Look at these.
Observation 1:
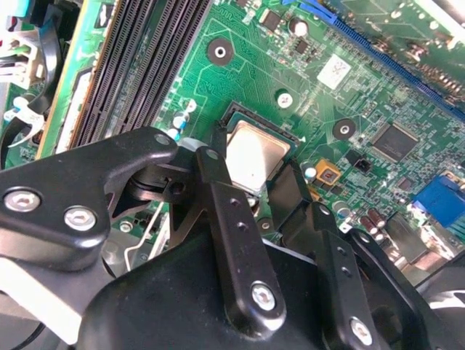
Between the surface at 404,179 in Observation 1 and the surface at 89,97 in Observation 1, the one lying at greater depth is the surface at 404,179 in Observation 1.
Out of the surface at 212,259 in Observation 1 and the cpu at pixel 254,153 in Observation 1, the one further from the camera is the cpu at pixel 254,153 in Observation 1.
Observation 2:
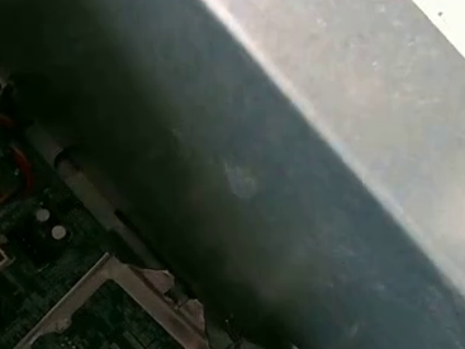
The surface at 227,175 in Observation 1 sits 0.10 meters from the camera.
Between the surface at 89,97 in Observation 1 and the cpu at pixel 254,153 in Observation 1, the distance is 0.08 meters.
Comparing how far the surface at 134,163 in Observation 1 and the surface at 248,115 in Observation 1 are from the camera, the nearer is the surface at 134,163 in Observation 1.
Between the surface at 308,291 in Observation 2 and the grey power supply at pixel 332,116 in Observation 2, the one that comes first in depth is the grey power supply at pixel 332,116 in Observation 2.
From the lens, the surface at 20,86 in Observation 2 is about 0.17 meters away.
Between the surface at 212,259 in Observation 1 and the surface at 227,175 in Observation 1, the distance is 0.04 meters.
